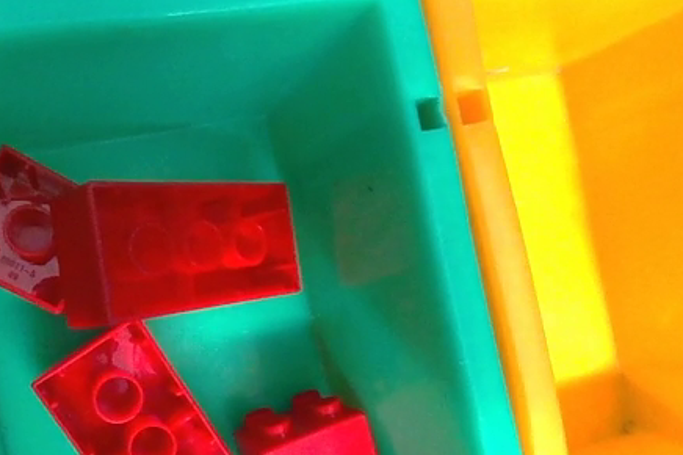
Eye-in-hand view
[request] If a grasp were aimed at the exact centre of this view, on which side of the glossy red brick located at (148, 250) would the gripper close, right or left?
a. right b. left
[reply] a. right
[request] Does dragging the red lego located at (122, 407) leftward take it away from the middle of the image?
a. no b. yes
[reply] b. yes
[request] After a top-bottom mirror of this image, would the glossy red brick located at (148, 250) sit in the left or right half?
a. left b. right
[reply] a. left
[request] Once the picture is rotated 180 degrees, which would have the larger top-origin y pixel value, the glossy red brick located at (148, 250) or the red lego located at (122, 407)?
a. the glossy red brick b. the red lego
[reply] a. the glossy red brick
